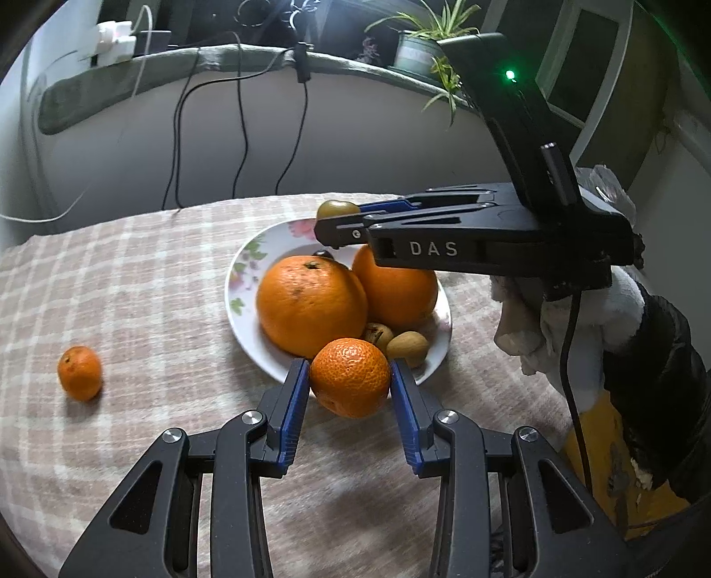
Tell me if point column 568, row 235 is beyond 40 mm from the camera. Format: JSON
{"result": true}
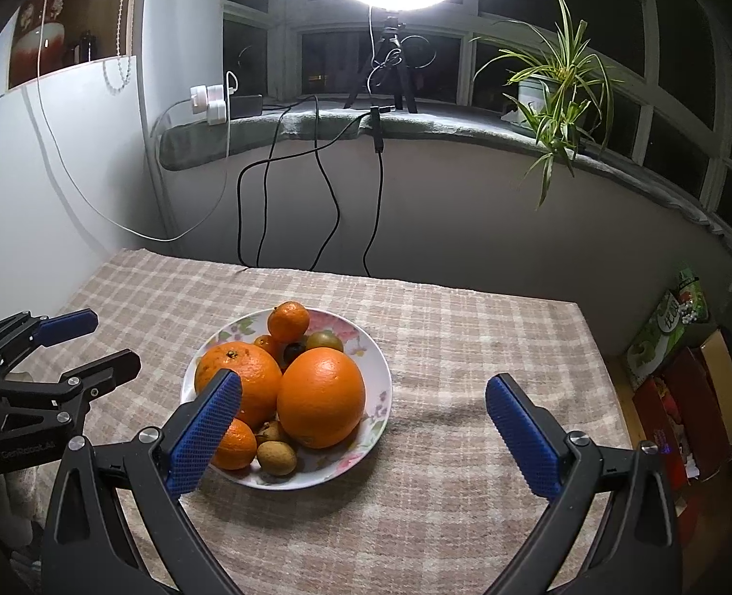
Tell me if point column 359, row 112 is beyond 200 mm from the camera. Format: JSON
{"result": true}
